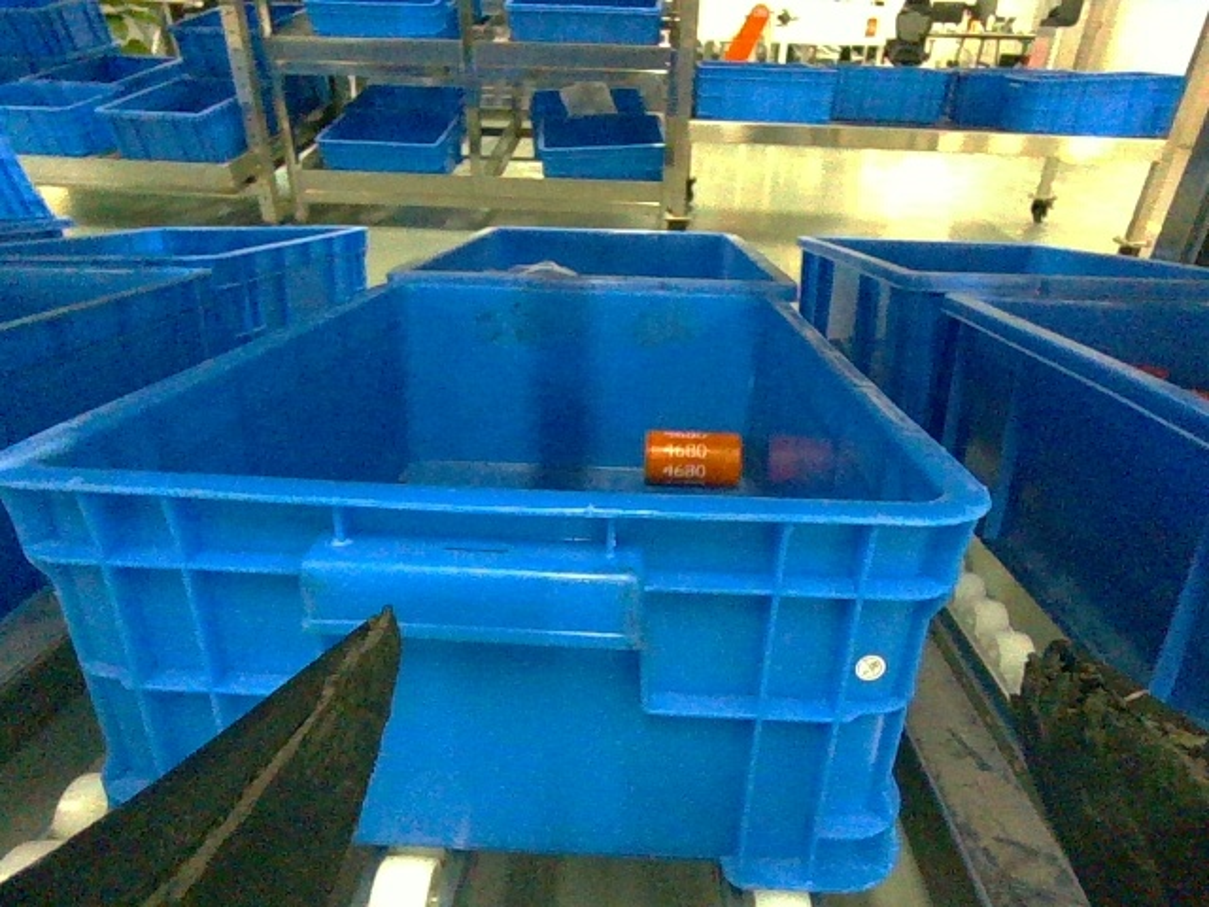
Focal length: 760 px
Q: Do you know how wide the orange cap at column 682, row 458 is?
A: Around 4.1 cm
Q: How far from the large blue crate at column 682, row 666 is the orange cap at column 682, row 458?
A: Around 36.5 cm
Q: Checking: how far is the orange cap at column 682, row 458 from my camera right now?
A: Around 60.8 cm
